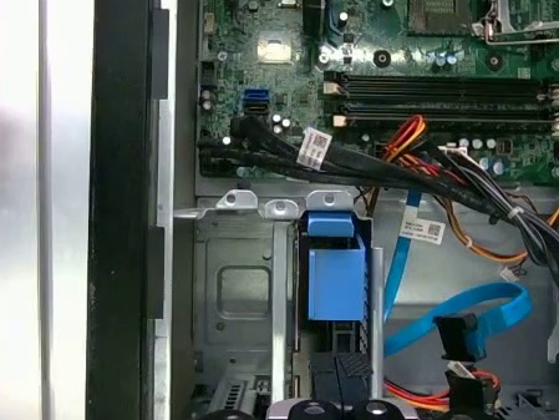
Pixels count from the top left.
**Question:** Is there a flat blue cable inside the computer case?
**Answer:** Yes, there is.

**Question:** How far does the camera sit from the hard black plug at pixel (457, 333), in inches? Return JSON.
**Answer:** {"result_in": 6.1}

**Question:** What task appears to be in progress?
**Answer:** The robot or gripper appears to be working on the internal parts of an open desktop computer.

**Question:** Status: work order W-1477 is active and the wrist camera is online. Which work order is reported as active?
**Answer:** Work order W-1477.

**Question:** Calculate the distance from the hard black plug at pixel (457, 333) to point (56, 347). In inches, please. Return JSON.
**Answer:** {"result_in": 11.6}

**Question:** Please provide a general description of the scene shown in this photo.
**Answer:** The photo shows the inside of an open computer case viewed from above, with a green circuit board along the top. Bundles of black, orange, red and yellow cables and a flat blue cable run across the metal interior. A bright blue component sits in a metal bay near the lower centre, and the dark edge of the case runs down the left side.

